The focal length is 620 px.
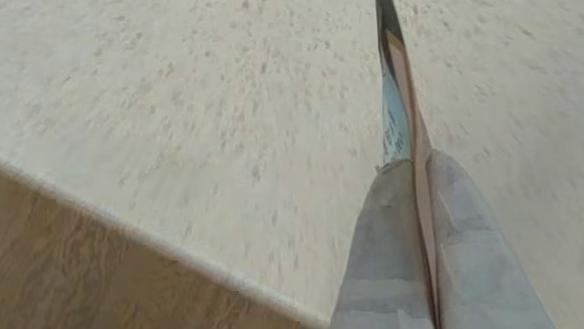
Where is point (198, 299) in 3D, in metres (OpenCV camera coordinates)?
(-0.175, 0.255, 1.176)

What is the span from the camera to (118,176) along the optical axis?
31.6cm

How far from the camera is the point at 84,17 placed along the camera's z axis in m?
0.317

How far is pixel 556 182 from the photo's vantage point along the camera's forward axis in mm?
295

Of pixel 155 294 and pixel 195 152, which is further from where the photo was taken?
pixel 155 294

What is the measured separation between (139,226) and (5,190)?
1.005m

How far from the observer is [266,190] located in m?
0.309

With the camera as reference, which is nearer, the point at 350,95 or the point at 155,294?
the point at 350,95

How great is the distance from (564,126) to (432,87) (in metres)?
0.068

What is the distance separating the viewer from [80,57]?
0.318m

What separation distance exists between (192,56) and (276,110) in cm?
4.8

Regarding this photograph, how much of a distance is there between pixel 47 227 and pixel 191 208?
98.5 cm

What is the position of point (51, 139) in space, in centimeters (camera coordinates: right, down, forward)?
(-11.7, -1.2, 32.0)

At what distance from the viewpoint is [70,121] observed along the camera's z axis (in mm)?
318

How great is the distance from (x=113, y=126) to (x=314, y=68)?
0.102m

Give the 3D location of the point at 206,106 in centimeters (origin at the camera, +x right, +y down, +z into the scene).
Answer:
(-4.1, -2.8, 31.2)

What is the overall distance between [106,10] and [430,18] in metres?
0.156

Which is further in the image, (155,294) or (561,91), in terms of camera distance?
(155,294)

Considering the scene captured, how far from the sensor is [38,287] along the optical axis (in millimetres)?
1209

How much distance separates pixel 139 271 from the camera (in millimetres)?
1187

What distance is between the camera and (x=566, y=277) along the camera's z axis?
29.4 centimetres
